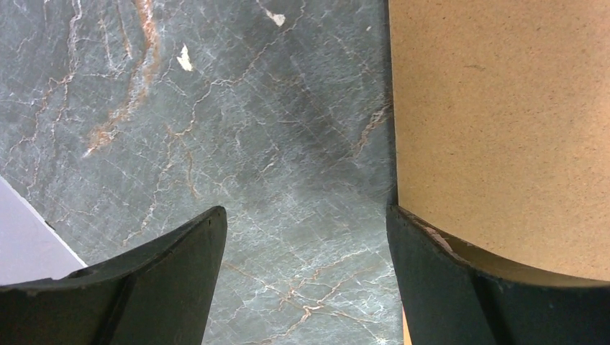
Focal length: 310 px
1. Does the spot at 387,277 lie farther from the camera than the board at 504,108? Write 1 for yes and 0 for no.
1
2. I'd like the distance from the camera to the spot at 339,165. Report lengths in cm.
14.5 cm
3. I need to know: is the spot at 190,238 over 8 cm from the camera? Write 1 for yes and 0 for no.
1
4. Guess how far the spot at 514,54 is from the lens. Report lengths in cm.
10.5 cm
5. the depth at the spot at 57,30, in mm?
147 mm
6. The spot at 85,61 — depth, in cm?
15.2 cm
